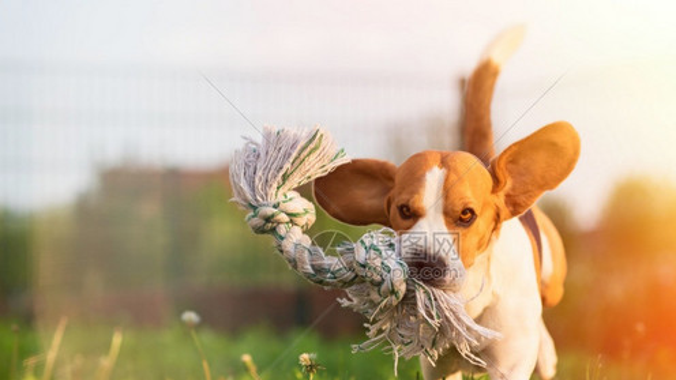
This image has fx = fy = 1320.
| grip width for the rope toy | 8 cm. |
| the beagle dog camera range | 137 cm. |
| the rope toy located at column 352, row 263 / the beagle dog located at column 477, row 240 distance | 14 cm. |
